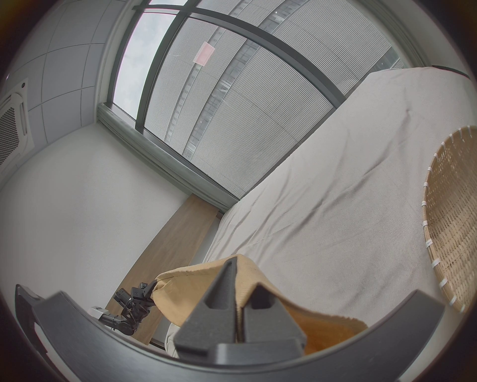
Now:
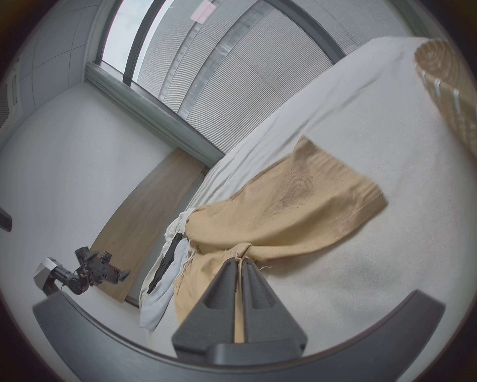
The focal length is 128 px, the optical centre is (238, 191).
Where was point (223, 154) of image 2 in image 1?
[237, 198]
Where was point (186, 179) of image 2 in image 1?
[202, 225]
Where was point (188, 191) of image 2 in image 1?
[206, 237]
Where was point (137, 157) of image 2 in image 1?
[153, 205]
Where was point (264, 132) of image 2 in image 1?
[278, 189]
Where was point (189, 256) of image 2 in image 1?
hidden
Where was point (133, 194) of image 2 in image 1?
[153, 243]
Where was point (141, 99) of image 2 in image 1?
[154, 148]
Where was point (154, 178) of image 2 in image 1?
[172, 226]
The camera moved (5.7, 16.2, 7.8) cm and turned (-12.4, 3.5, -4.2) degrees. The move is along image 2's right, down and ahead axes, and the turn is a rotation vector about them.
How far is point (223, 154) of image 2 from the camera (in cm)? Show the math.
Match in image 1: (237, 198)
Lens distortion: small
Corrected for the turn = (237, 198) rotated by (12.4, -3.5, 4.2) degrees = (230, 170)
Parallax in y = 170 − 154 = 16 px
Pixels from centre = 170 − 191 = -21 px
Depth = (focal length × move down − pixels from centre × move ahead) / parallax = (128 × 16.2 − (-21) × 7.8) / 16 = (2073.6 − (-163.8)) / 16 = 2237.4 / 16 = 139.8 cm
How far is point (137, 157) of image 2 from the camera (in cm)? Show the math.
Match in image 1: (153, 205)
Lens distortion: too large to triangulate
Depth by eye ≈ 104.4 cm
